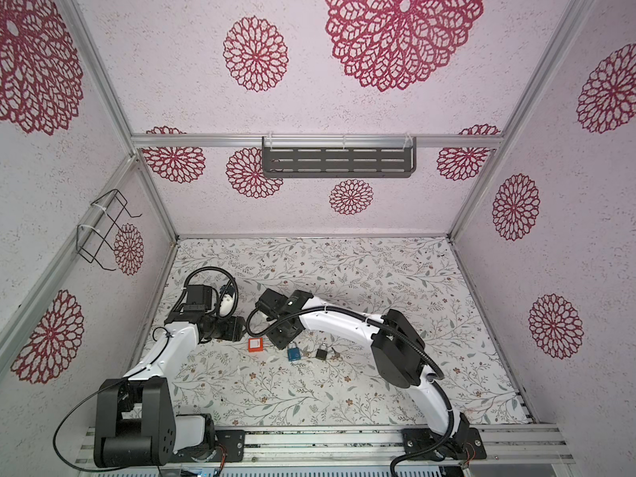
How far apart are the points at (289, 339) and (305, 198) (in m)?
0.57
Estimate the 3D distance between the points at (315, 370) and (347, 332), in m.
0.35
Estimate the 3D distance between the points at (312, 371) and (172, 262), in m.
0.69
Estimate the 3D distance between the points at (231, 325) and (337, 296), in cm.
41.6
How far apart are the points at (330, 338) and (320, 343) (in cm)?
3.4
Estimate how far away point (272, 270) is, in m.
1.13
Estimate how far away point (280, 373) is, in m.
0.88
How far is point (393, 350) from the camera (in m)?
0.53
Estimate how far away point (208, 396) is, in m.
0.84
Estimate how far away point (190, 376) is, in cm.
87.4
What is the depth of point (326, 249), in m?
1.20
